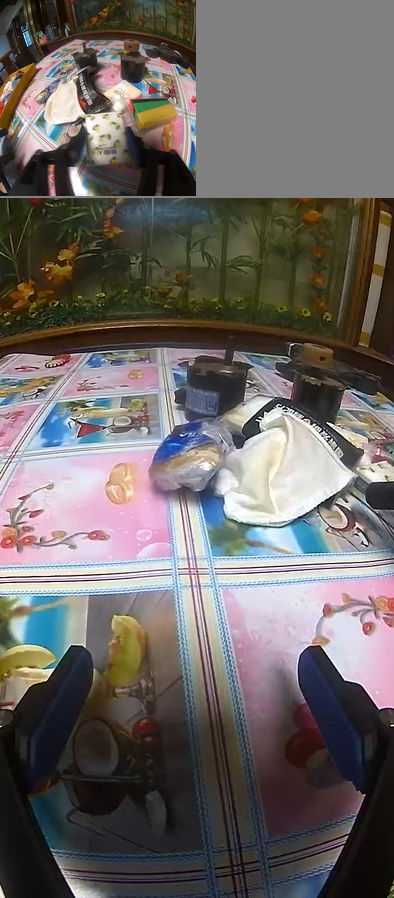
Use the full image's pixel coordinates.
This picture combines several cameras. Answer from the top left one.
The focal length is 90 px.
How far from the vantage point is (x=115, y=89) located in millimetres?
167

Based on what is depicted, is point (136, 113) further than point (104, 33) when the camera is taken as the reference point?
No

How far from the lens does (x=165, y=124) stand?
12.1cm

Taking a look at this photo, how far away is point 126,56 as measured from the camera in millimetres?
186

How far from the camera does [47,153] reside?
6.6 centimetres

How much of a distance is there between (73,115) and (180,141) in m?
0.18

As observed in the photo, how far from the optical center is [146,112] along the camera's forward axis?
11.6 centimetres

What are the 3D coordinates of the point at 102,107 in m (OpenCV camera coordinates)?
(0.007, 0.014, 0.137)

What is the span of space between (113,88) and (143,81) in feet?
0.30

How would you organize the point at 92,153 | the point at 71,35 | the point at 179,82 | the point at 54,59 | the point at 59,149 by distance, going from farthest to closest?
the point at 71,35, the point at 54,59, the point at 179,82, the point at 92,153, the point at 59,149

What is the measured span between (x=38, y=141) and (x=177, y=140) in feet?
0.81

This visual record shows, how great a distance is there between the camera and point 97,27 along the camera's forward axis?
105.7 cm

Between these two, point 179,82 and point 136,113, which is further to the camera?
point 179,82

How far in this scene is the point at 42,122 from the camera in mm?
165

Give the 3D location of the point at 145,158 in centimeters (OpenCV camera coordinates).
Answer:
(3.8, 5.0, 5.7)

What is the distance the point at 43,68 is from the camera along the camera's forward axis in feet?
1.22

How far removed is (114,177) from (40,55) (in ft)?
8.40
